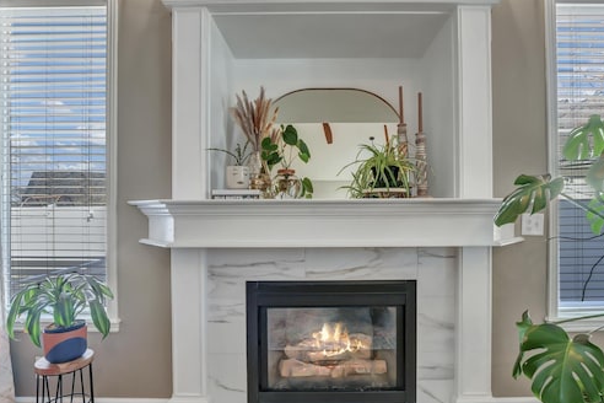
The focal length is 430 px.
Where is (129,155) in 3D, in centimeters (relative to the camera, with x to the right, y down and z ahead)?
(-90, -24, 233)

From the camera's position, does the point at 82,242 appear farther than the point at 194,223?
Yes

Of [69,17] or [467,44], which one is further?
[69,17]

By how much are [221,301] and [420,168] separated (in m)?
1.20

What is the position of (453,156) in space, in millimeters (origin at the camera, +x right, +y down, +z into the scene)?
(735, -216, 2051)

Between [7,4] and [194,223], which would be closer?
[194,223]

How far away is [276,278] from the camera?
2.16m

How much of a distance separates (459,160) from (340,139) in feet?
2.26

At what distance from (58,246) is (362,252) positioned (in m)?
1.63

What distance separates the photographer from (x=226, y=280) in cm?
216

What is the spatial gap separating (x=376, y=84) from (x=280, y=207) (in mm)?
996

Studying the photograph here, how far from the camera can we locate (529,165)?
2205 millimetres

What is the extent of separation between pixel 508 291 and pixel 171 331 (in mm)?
1798

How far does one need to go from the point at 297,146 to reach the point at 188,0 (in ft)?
2.84

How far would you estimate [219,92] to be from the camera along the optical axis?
2.27 m

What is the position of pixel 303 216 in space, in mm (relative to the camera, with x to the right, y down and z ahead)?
(11, 72, 1980)

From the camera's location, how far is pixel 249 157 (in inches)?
89.1

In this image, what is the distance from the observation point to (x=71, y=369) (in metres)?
1.75

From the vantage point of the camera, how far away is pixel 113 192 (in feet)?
7.59

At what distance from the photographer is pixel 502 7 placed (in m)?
2.25

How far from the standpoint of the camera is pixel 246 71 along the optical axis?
8.28 ft
